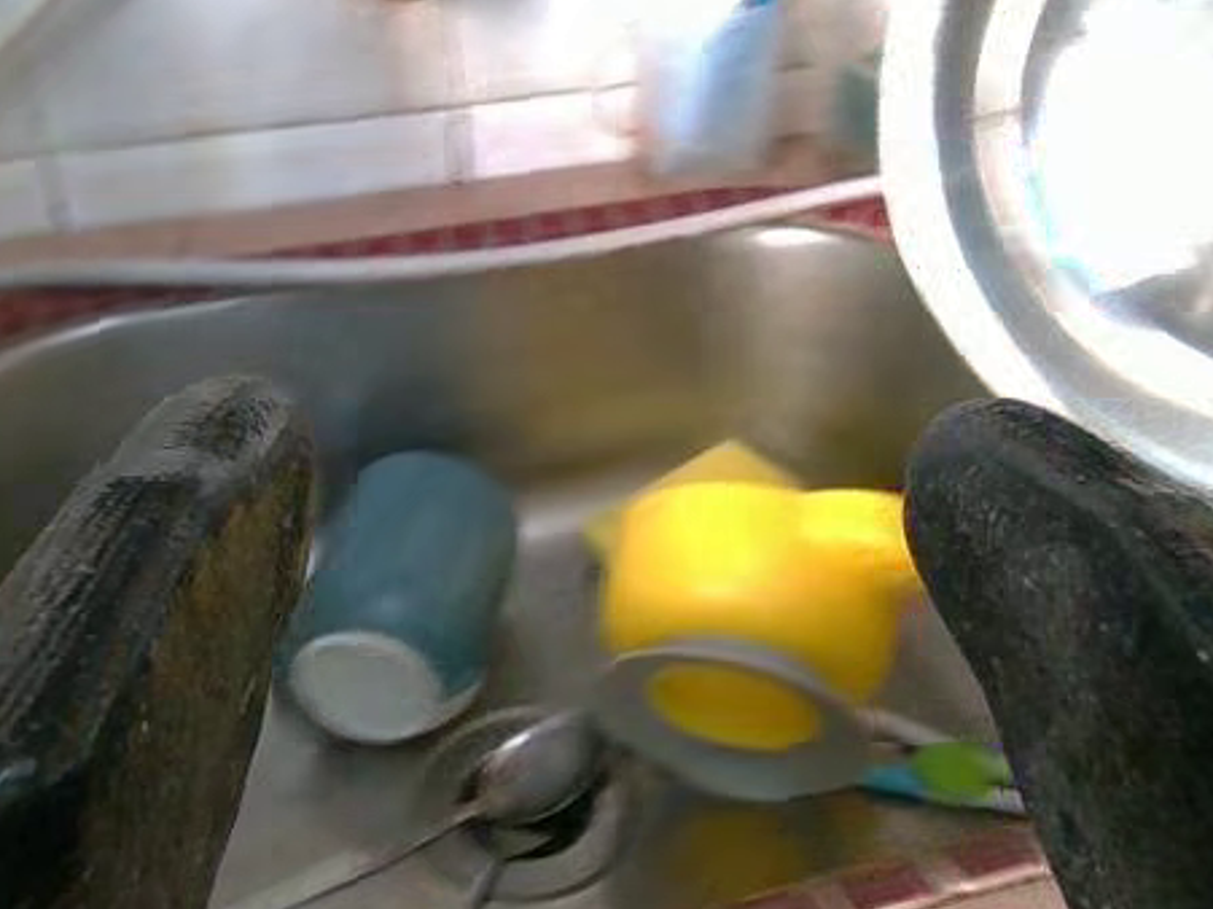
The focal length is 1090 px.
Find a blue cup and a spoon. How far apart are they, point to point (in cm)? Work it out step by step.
Blue cup: at (388, 638), depth ≈ 38.3 cm
Spoon: at (544, 765), depth ≈ 40.0 cm
Offset across the image ≈ 7.6 cm
Depth offset = 40.0 - 38.3 = 1.7 cm
Distance = sqrt(offset across the image^2 + depth offset^2) = sqrt(7.6^2 + 1.7^2) = 7.8 cm
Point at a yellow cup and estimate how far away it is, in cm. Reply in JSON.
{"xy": [802, 576], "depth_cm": 35.0}
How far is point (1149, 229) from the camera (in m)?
0.207
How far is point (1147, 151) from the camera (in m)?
0.205
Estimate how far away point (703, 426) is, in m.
0.509
